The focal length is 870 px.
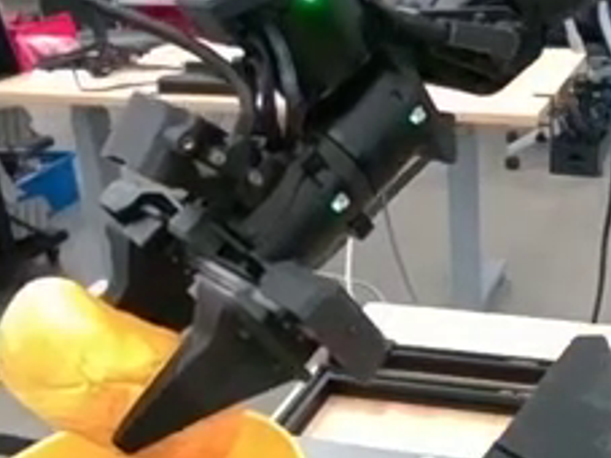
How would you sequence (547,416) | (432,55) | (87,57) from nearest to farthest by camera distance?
(547,416) → (432,55) → (87,57)

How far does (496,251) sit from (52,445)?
2.744 metres

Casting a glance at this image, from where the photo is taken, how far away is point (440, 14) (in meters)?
0.417

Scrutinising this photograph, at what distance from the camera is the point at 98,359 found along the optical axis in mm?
383

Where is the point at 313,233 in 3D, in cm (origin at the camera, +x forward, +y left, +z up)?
(40.2, -0.5, -0.2)

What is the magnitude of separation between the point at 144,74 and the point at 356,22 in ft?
7.280

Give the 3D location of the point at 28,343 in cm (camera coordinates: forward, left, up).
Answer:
(38.3, 10.5, -4.5)

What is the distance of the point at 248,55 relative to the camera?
0.402 m

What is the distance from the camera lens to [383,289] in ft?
9.503

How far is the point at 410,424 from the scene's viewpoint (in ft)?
2.641

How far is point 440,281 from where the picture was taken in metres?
2.898

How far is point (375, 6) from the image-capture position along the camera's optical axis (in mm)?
413

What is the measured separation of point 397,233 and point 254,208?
290.8 cm

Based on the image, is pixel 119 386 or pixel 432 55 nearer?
pixel 119 386

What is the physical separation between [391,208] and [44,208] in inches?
49.15

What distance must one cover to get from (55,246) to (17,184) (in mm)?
246

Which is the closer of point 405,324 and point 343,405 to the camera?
point 343,405

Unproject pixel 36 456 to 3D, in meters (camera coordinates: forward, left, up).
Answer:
(0.460, 0.123, -0.109)

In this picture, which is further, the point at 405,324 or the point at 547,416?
the point at 405,324

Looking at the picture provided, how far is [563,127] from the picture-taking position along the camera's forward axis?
214.9 centimetres

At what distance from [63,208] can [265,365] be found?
11.143 feet

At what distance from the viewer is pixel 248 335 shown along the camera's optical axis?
0.378m

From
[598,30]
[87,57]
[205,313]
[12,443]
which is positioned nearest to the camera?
[205,313]
